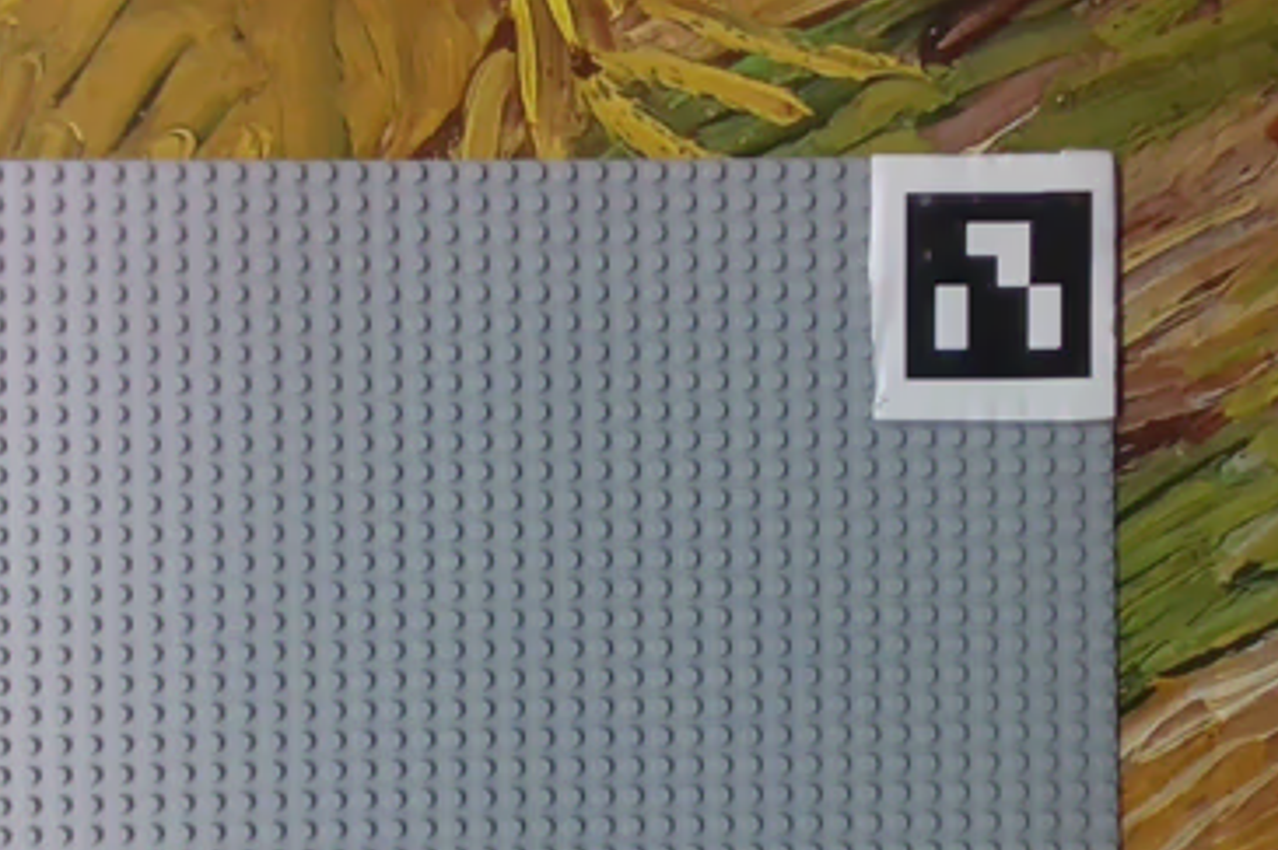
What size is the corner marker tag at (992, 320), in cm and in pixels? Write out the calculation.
Physical size ≈ 6.9 cm
Opposite edges: (992, 159), (992, 418)
Size in the image = 418 - 159 = 259 px
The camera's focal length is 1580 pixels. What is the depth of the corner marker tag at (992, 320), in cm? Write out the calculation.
Depth = focal length * physical size / size in the image = 1580 * 6.9 / 259 = 42.1 cm
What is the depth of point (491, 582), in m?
0.42
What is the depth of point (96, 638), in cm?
41.8
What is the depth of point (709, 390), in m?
0.42
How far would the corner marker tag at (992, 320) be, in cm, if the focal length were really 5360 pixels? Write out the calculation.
Depth = focal length * physical size / size in the image = 5360 * 6.9 / 259 = 142.8 cm
